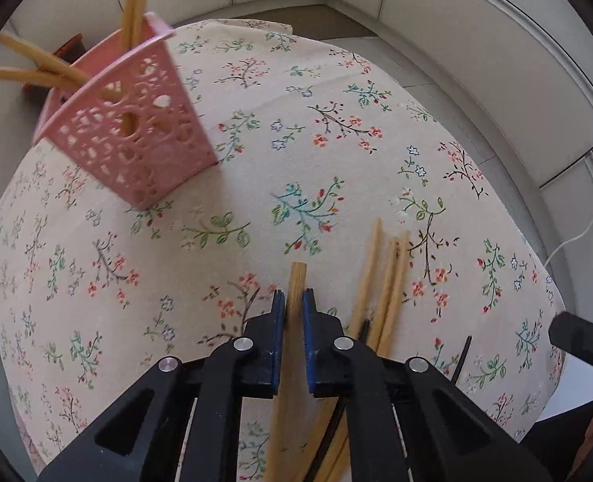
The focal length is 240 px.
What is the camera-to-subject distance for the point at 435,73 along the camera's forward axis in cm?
52.4

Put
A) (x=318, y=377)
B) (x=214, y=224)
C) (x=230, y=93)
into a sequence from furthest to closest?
1. (x=230, y=93)
2. (x=214, y=224)
3. (x=318, y=377)

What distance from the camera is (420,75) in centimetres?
56.7

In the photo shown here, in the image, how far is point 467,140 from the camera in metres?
0.49

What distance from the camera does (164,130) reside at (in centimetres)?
10.4

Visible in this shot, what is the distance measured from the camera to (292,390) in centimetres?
11.7

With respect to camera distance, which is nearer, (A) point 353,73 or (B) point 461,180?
(B) point 461,180

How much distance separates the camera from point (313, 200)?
0.485 feet

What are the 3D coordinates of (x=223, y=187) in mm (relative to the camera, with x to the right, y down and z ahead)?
(-47, -35, 151)

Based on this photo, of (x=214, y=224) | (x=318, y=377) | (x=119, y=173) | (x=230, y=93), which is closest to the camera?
(x=318, y=377)

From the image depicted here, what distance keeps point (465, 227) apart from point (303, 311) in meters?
0.13

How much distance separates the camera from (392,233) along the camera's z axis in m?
0.14

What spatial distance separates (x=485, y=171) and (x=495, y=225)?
49.6cm

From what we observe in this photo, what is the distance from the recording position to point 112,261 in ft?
0.45

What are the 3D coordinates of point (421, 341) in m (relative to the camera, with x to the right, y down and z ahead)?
(0.076, 0.061, 0.124)

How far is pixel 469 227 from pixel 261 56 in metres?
0.25

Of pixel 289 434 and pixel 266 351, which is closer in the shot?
pixel 266 351

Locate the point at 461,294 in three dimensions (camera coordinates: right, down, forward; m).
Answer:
(0.110, 0.036, 0.132)

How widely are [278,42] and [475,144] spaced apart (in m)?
0.60

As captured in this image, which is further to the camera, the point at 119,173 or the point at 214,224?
the point at 214,224

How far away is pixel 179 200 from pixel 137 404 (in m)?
0.13

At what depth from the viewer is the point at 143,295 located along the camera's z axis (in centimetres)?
13.0

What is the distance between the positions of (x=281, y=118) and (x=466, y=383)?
0.24 meters
